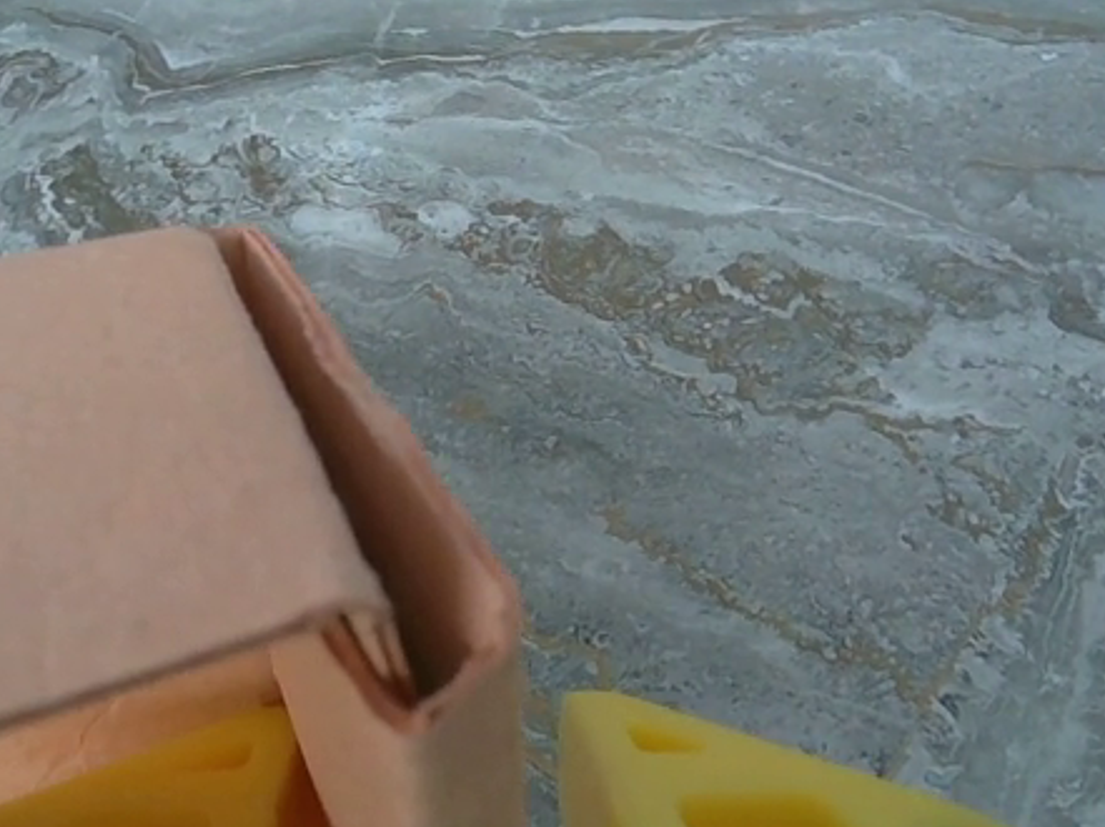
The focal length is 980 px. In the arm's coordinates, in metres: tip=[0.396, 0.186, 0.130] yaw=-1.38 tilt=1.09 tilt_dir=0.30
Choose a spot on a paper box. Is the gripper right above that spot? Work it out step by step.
Paper box: pixel (144, 512)
Going straight down, the gripper lands at: (445, 745)
Gap right in the image ≈ -0.011 m
Gap up in the image ≈ 0.003 m
Image right, in the arm's axes = (cos(yaw), sin(yaw)) = (cos(-1.38), sin(-1.38)) = (0.190, -0.982)
Image up, in the arm's axes = (-sin(yaw), cos(yaw)) = (0.982, 0.190)
Move = gap right × image right + gap up × image up = -0.011 × (0.190, -0.982) + 0.003 × (0.982, 0.190) = (0.001, 0.011) m
New position = tip + move = (0.396, 0.186) + (0.001, 0.011) = (0.397, 0.197) m
Length of the move = √(0.001² + 0.011²) = 0.011 m
Lined up (within 0.02 m)? 0.011 < 0.02, so yes
